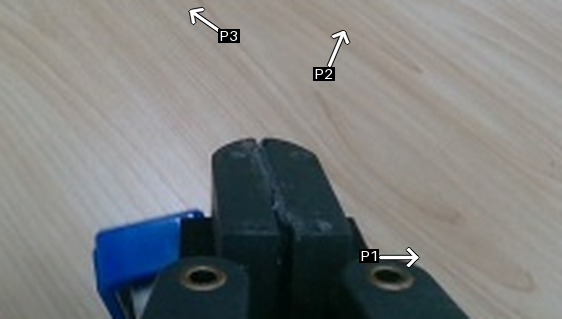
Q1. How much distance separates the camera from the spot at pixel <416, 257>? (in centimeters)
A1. Seen from the camera, the spot at pixel <416, 257> lies at a depth of 26.6 centimetres.

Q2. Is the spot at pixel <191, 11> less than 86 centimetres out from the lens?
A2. Yep.

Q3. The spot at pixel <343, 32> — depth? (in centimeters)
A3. The distance between the lens and the spot at pixel <343, 32> is 34.5 centimetres.

